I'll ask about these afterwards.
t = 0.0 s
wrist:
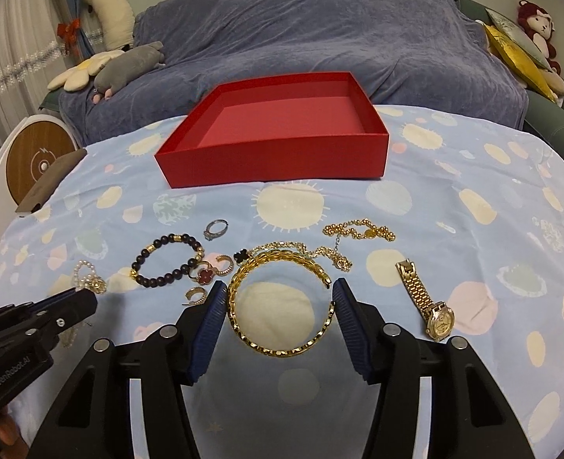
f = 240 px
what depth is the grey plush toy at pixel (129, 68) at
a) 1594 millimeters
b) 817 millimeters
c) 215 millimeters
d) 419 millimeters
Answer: b
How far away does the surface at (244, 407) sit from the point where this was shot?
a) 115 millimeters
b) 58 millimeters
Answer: a
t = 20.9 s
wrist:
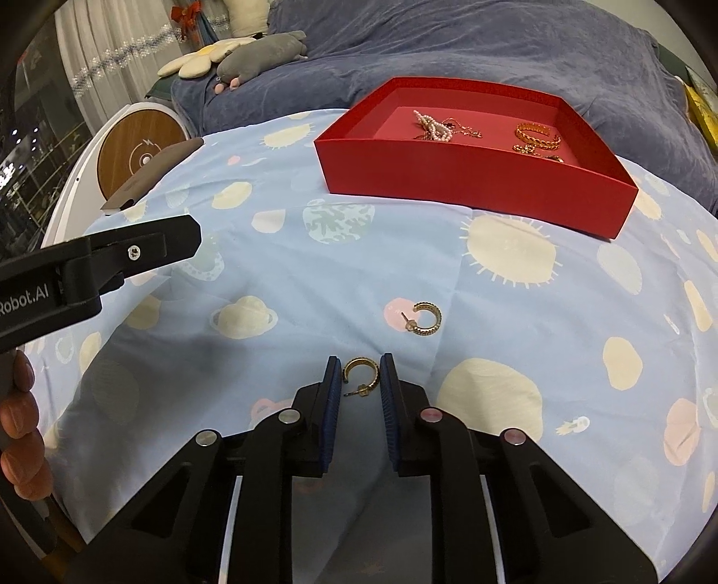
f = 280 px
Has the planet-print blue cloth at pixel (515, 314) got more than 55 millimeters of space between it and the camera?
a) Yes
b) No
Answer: a
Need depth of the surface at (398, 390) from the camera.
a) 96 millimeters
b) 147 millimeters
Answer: a
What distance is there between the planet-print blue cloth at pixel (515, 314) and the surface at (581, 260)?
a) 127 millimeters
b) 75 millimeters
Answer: b
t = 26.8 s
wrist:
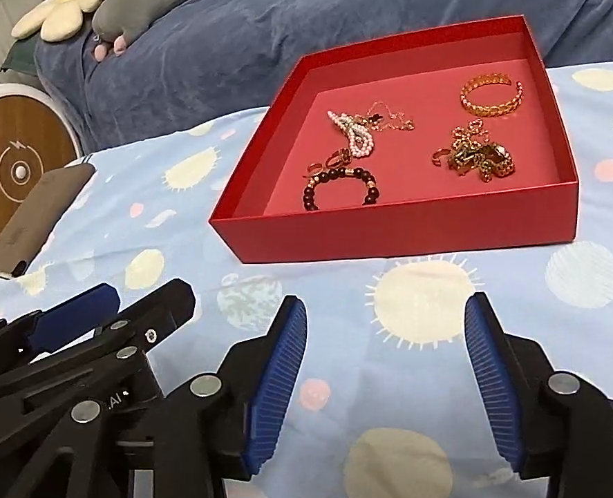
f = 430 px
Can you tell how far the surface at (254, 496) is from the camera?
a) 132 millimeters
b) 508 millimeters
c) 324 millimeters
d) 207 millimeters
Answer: d
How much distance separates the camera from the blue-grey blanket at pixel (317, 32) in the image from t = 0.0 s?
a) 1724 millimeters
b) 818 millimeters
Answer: b
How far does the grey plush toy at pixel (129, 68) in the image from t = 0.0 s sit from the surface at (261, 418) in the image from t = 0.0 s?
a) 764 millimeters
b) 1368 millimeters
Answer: b
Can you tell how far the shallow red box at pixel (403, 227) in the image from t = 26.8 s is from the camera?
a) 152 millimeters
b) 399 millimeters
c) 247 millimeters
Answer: c
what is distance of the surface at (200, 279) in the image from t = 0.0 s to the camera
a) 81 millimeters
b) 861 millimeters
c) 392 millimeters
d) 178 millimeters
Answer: d
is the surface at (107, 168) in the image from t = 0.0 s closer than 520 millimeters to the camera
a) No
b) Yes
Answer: b
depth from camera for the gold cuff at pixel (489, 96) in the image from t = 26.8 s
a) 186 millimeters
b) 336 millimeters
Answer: b
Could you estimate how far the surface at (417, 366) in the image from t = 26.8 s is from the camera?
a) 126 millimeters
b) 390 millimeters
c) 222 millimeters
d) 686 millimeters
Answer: c
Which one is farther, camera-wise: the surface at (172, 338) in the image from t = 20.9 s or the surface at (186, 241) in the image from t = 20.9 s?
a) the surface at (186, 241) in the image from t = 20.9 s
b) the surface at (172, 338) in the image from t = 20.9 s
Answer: b
